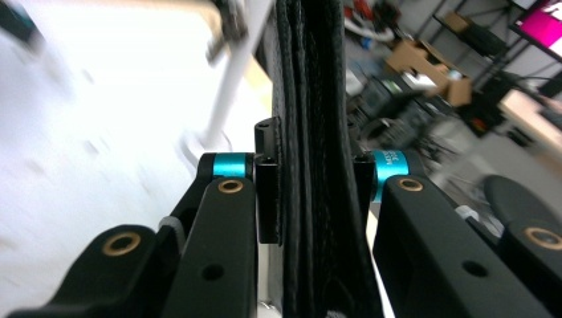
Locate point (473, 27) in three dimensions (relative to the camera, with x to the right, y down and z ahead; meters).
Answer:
(1.640, -1.119, 2.430)

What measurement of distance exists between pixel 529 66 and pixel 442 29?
2.591 ft

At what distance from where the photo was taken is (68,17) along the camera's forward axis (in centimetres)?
41.8

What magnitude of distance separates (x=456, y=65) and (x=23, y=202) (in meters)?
3.192

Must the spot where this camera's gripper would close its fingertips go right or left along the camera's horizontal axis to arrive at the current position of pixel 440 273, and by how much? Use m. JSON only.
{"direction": "right", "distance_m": 0.019}

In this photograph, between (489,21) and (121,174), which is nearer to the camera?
(121,174)

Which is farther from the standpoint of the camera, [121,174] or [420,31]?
[420,31]

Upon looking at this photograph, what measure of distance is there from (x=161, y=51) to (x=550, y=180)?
182.9cm

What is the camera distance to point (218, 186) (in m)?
0.074

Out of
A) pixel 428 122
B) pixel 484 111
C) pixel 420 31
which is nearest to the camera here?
pixel 428 122

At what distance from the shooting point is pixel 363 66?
2.465 m

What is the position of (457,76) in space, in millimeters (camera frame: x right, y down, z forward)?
(1375, -641, 2223)

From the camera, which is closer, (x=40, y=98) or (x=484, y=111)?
(x=40, y=98)

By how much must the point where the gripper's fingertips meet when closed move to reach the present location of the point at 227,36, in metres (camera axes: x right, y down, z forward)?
(-0.054, -0.109, 0.129)

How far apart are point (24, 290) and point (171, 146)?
185 millimetres

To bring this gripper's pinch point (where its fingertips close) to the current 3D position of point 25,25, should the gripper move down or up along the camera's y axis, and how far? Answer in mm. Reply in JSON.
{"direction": "up", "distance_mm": 133}

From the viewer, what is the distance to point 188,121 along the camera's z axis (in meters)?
0.384

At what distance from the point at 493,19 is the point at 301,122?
323.3cm

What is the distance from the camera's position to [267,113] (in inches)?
18.07

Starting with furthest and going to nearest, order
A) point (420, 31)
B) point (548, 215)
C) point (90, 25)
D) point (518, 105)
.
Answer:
point (420, 31), point (518, 105), point (548, 215), point (90, 25)

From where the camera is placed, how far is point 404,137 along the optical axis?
1.607m

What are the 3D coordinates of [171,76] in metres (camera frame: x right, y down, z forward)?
(-0.162, -0.123, 0.428)

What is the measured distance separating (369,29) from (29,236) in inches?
115.41

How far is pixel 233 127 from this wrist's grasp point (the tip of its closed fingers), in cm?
31.1

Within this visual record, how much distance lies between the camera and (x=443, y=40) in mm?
2735

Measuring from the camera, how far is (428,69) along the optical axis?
85.35 inches

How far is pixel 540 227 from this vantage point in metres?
0.061
